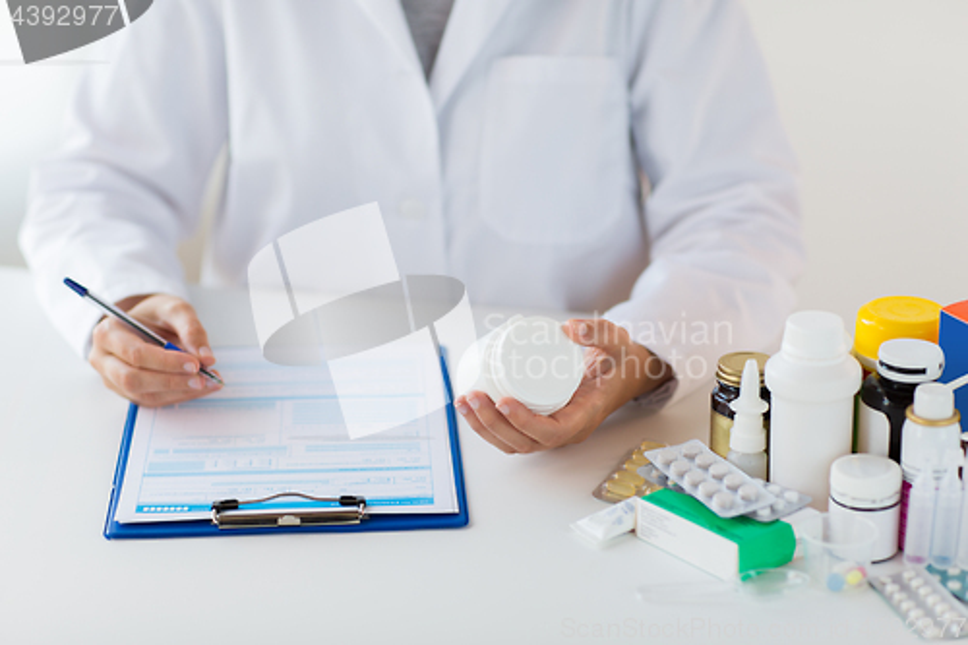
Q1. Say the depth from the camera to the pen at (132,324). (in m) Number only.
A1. 1.011

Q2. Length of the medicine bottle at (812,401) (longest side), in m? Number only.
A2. 0.114

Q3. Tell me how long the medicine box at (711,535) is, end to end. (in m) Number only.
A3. 0.096

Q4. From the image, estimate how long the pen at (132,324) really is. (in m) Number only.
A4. 0.138

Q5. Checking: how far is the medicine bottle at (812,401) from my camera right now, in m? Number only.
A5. 0.818

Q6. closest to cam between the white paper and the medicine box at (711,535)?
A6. medicine box

